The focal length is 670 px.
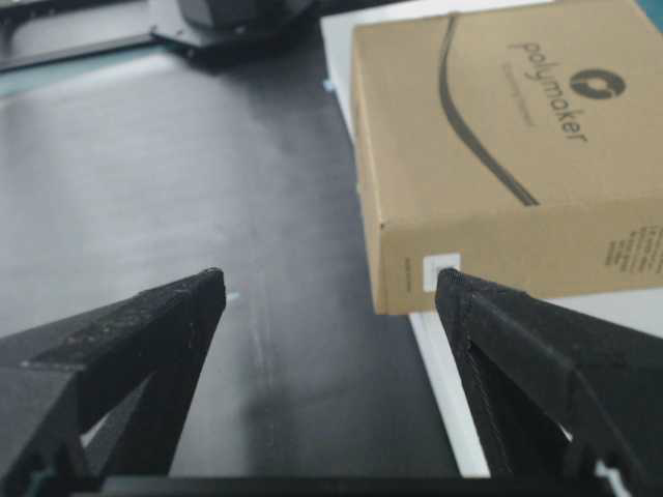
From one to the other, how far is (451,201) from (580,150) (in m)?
0.08

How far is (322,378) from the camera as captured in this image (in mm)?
394

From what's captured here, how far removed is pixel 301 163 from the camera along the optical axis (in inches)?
20.59

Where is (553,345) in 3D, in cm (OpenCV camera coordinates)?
(3.3, 1.3, 9.7)

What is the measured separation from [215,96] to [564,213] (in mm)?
353

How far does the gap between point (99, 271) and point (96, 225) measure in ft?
0.16

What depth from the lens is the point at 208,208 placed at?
0.50 m

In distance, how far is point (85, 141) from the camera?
57.9 cm

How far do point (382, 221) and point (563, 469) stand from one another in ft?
0.82

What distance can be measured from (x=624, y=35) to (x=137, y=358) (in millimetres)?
434

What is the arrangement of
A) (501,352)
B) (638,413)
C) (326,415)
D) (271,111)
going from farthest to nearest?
1. (271,111)
2. (326,415)
3. (501,352)
4. (638,413)

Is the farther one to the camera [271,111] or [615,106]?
[271,111]

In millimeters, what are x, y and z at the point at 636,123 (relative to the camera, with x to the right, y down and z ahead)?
(175, -76, 381)

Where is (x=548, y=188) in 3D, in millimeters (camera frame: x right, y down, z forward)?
(117, -37, 356)

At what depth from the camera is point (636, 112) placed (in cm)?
38.8

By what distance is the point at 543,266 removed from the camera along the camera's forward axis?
1.259 ft

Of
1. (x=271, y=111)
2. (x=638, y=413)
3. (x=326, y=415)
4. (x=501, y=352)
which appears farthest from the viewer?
(x=271, y=111)

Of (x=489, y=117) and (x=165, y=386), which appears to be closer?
(x=165, y=386)

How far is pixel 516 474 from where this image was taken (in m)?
0.11

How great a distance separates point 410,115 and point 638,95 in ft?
0.44

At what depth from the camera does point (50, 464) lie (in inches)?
3.12

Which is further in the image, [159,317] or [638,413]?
[159,317]

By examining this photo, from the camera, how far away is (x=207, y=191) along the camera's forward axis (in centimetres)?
51.5
